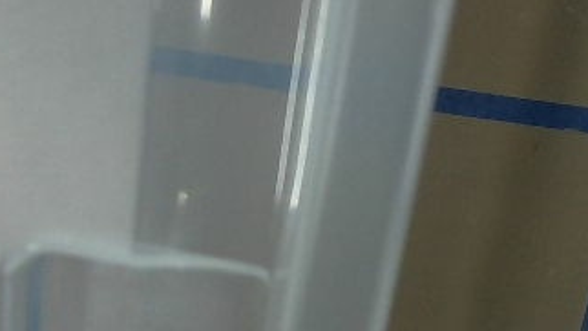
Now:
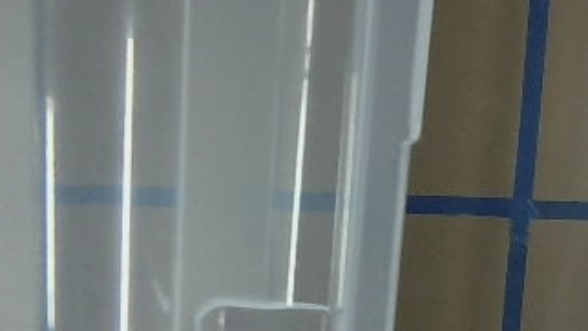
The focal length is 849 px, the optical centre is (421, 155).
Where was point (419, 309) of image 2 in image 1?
[490, 246]
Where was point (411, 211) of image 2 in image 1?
[498, 116]
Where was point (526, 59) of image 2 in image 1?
out of view
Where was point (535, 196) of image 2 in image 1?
out of view
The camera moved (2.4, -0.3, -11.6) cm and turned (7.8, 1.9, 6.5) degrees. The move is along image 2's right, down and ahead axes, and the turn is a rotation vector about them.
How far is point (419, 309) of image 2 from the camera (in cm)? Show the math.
In image 1: (490, 246)
Lens distortion: small
With the camera's turn undone = (490, 246) rotated by (-7.8, -1.9, -6.5) degrees = (480, 358)
Parallax in x = 480 - 419 = 61 px
Pixels from centre = 480 - 421 = 59 px
Depth = (focal length × move right - pixels from centre × move ahead) / parallax = (849 × 2.4 - 59 × (-11.6)) / 61 = (2037.6 - (-684.4)) / 61 = 2722 / 61 = 44.6 cm
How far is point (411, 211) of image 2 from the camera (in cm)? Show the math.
In image 1: (498, 116)
Lens distortion: small
With the camera's turn undone = (498, 116) rotated by (-7.8, -1.9, -6.5) degrees = (472, 225)
Parallax in x = 472 - 411 = 61 px
Pixels from centre = 472 - 421 = 51 px
Depth = (focal length × move right - pixels from centre × move ahead) / parallax = (849 × 2.4 - 51 × (-11.6)) / 61 = (2037.6 - (-591.6)) / 61 = 2629.2 / 61 = 43.1 cm
